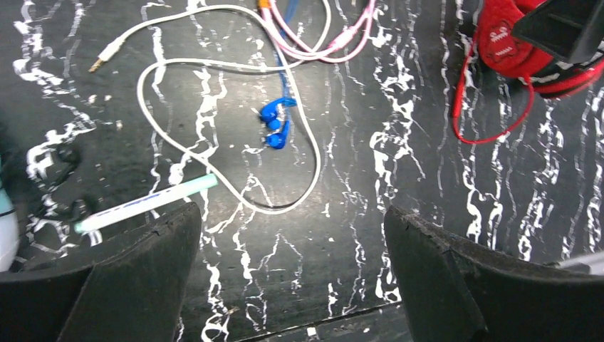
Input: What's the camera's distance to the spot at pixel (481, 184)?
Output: The camera is 413 millimetres from the spot at pixel (481, 184).
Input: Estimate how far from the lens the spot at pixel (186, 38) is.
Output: I'd estimate 274 millimetres.
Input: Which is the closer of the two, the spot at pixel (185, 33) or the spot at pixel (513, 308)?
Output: The spot at pixel (513, 308), I think.
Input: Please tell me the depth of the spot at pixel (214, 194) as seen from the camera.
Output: 300 millimetres, roughly.
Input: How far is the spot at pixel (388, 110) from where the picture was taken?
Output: That's 351 millimetres.
